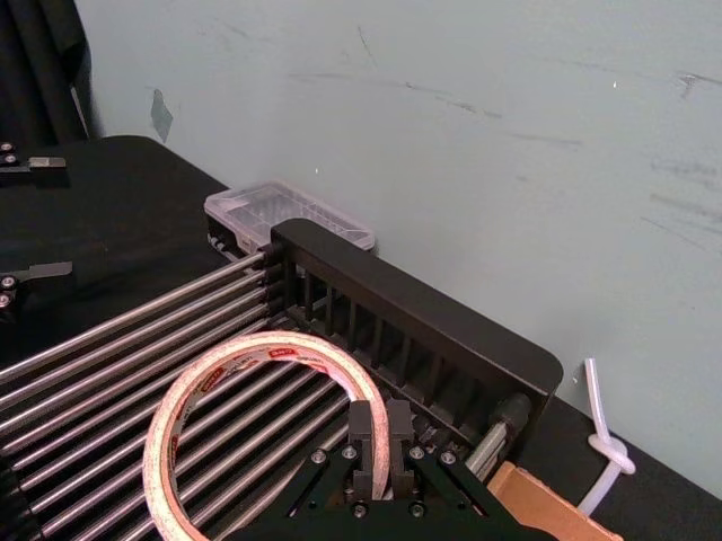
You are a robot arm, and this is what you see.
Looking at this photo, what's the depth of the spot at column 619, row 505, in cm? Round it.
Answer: ~26 cm
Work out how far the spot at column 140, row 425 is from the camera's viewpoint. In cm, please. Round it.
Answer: ~28 cm
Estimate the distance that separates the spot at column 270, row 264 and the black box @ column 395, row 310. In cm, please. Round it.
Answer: ~11 cm
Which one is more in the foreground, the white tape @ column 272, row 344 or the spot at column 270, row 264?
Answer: The white tape @ column 272, row 344
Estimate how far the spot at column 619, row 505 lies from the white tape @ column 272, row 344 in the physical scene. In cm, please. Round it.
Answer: ~23 cm
